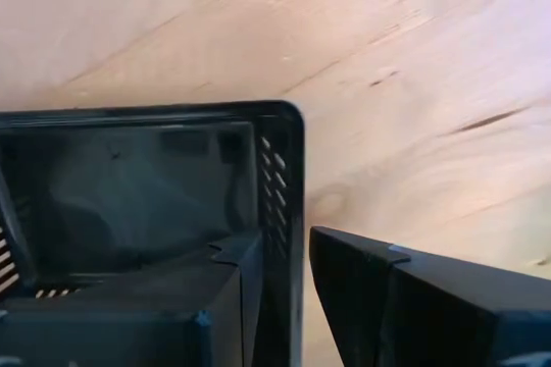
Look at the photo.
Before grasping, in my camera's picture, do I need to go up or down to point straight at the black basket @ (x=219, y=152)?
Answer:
up
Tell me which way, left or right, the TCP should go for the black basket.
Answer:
left
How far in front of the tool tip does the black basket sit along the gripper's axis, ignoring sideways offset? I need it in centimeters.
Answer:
5.7 centimetres
